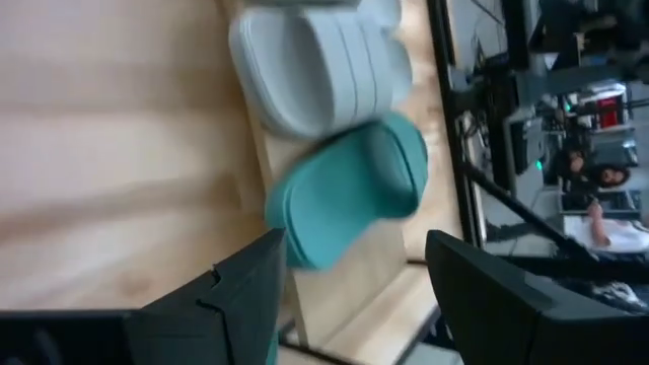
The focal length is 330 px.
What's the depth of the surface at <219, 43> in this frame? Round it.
The distance between the lens and the surface at <219, 43> is 30 cm.
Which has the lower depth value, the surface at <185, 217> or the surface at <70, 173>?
Between the surface at <185, 217> and the surface at <70, 173>, the lens is nearest to the surface at <70, 173>.
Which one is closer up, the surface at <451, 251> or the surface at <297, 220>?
Of the surface at <451, 251> and the surface at <297, 220>, nearest the camera position is the surface at <451, 251>.
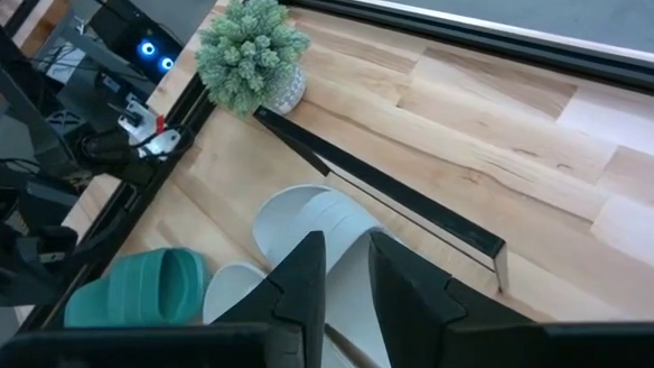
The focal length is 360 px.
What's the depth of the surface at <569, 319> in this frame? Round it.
The distance between the lens and the surface at <569, 319> is 30 cm.
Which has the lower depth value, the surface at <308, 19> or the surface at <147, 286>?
Between the surface at <308, 19> and the surface at <147, 286>, the lens is nearest to the surface at <147, 286>.
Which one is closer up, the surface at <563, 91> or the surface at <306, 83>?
Of the surface at <563, 91> and the surface at <306, 83>, nearest the camera position is the surface at <563, 91>.
